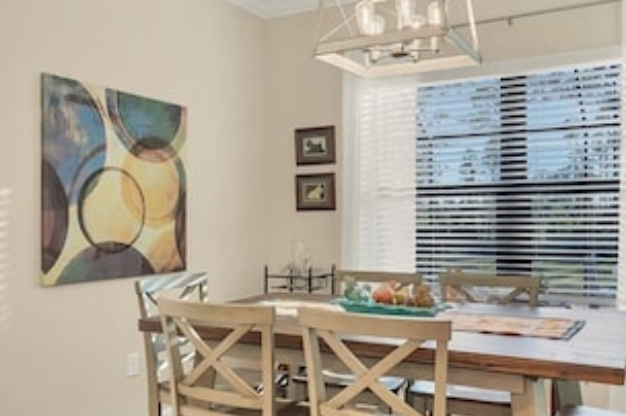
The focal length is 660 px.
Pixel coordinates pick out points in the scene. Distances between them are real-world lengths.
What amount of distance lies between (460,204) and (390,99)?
0.80m

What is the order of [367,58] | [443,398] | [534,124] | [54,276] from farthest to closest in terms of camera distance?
[534,124] → [54,276] → [367,58] → [443,398]

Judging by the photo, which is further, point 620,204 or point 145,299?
point 620,204

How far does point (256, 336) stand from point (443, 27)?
113cm

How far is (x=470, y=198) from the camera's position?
409 centimetres

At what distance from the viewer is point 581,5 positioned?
12.3 feet

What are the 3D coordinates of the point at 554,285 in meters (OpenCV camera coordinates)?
(1.40, 0.45, 3.82)

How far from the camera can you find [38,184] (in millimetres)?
3082

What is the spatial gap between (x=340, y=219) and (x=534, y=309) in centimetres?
191

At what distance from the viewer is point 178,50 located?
157 inches

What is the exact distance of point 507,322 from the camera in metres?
2.33

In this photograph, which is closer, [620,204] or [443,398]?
[443,398]

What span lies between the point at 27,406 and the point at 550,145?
3106mm

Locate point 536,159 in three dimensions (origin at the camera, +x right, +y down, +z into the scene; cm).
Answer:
(132, -28, 392)

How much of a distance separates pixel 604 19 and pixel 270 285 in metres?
2.70

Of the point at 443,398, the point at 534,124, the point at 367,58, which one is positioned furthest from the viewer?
the point at 534,124

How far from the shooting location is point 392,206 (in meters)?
4.25

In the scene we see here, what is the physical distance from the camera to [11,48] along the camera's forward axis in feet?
9.76

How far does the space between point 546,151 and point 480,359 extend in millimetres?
2429

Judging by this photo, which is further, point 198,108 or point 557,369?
point 198,108

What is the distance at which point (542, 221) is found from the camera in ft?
12.7

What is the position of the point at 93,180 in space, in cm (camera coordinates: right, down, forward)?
(-111, -14, 337)

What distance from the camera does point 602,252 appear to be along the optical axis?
371cm
